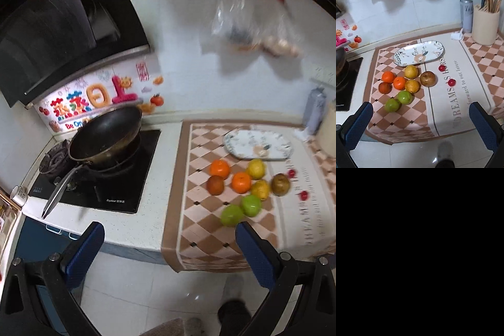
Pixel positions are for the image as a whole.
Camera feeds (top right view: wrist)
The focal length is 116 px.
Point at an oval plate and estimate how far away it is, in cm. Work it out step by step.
Location: (433, 49)
Edges: (393, 59), (444, 47)
Size in the image = sqrt((444 - 393)**2 + (59 - 47)**2) = 52 px
Physical size ~ 28.2 cm
Depth = focal length * physical size / size in the image = 116 * 28.2 / 52 = 62.9 cm
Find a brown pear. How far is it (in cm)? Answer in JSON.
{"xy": [427, 78], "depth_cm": 45.8}
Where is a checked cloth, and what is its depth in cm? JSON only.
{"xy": [502, 66], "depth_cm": 46.6}
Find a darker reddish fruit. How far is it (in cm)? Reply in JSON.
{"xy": [385, 88], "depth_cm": 49.3}
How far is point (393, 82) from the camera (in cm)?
49.9
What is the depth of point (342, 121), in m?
0.452
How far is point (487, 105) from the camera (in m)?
0.377
